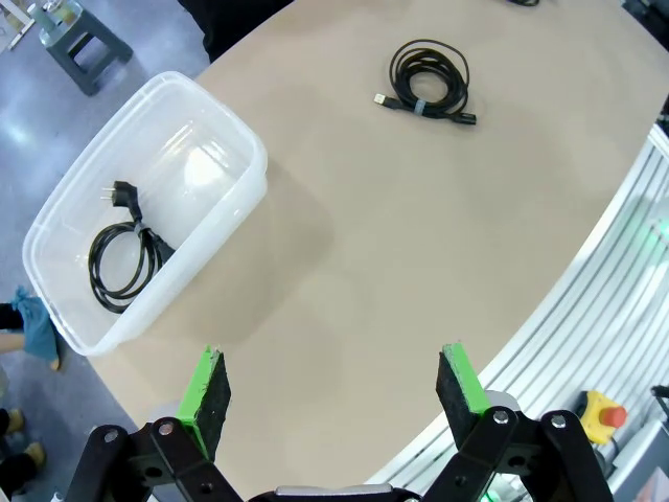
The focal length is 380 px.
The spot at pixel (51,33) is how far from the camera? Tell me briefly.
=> Along the camera's viewing axis, the spot at pixel (51,33) is 119.4 cm out.
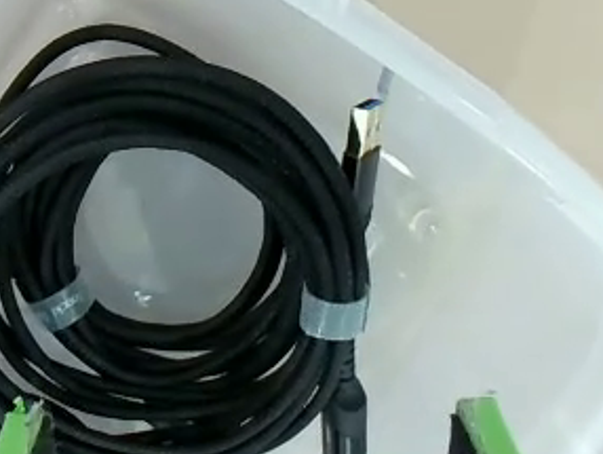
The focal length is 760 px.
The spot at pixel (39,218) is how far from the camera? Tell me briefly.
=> Along the camera's viewing axis, the spot at pixel (39,218) is 21.2 cm out.
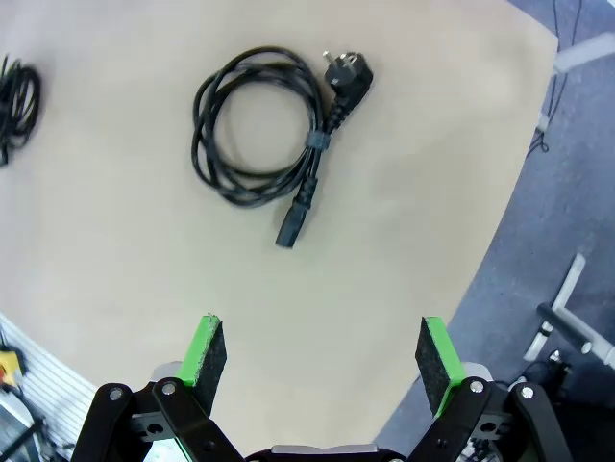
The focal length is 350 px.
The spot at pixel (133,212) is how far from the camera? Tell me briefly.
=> Along the camera's viewing axis, the spot at pixel (133,212) is 32.3 cm out.
